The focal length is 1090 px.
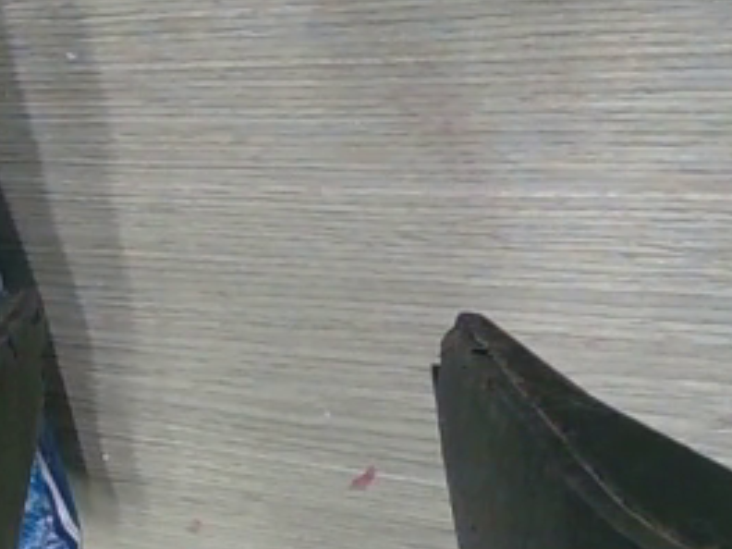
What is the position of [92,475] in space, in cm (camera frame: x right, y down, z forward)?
(-8.2, 6.0, 32.4)

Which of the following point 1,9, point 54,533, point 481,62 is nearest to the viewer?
point 481,62

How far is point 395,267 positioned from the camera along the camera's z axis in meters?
0.25

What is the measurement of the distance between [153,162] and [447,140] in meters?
0.07

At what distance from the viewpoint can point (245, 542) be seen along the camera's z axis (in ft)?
1.05

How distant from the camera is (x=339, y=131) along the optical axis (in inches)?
9.38

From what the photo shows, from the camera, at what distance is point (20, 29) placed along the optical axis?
0.24 metres

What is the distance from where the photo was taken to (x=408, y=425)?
0.28 m

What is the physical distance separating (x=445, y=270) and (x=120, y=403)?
4.26 inches

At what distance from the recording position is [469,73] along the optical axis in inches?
8.77

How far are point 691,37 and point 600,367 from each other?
0.263 feet

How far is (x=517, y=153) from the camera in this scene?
9.04 inches

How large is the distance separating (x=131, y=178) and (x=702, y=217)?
130 mm

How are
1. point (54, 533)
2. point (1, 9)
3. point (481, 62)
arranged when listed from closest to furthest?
point (481, 62) < point (1, 9) < point (54, 533)

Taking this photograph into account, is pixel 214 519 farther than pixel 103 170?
Yes

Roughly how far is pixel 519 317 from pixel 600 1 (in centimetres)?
7.6

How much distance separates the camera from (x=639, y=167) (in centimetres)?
22.5

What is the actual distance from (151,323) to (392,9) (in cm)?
11.1

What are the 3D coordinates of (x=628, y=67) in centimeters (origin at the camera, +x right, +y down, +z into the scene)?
(5.0, -4.0, 21.4)

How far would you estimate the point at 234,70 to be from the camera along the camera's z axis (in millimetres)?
236

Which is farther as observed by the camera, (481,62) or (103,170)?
(103,170)

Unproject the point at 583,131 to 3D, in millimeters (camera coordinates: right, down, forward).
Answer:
(44, -29, 224)

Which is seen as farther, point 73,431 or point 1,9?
point 73,431
